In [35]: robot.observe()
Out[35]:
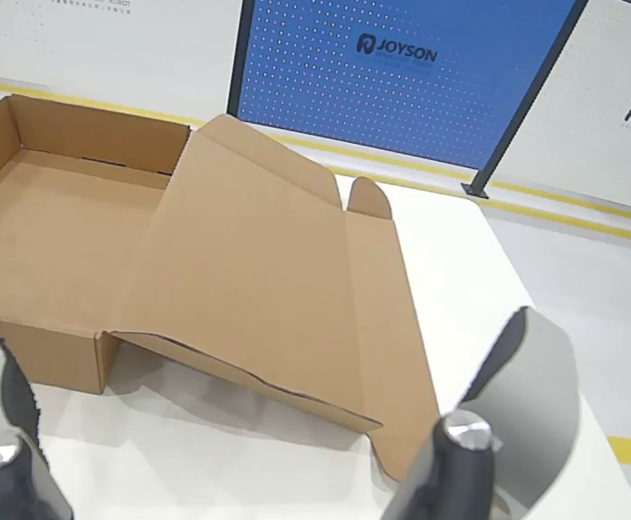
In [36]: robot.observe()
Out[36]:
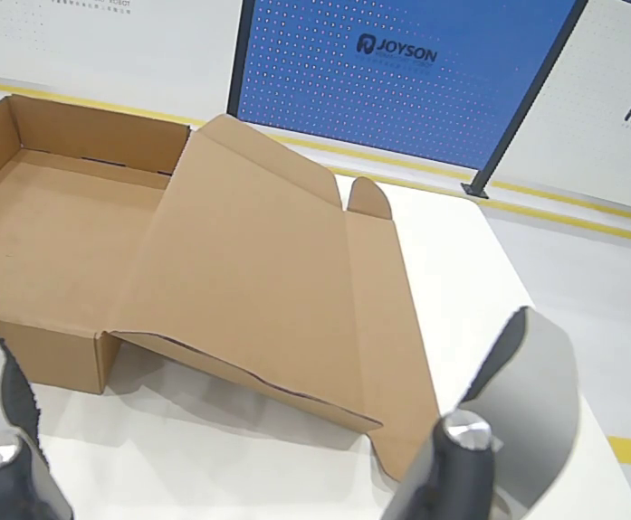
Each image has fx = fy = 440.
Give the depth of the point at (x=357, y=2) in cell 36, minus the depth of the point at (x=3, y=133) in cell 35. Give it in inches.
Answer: 67.8 inches
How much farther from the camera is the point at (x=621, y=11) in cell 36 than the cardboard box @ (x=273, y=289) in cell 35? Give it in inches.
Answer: 73.6 inches
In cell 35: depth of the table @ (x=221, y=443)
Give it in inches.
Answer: 11.2 inches
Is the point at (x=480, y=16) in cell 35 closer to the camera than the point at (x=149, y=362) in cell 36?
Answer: No
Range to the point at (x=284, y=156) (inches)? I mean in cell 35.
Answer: 21.5 inches
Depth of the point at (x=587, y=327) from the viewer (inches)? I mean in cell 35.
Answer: 74.5 inches
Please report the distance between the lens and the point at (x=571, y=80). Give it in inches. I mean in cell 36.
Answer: 95.2 inches
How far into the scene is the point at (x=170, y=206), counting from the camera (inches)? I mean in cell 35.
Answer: 14.5 inches
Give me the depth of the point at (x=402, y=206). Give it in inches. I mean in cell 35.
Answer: 24.1 inches
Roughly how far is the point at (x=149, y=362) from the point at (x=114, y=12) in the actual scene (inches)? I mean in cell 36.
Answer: 93.1 inches
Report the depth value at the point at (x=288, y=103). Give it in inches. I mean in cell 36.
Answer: 96.2 inches
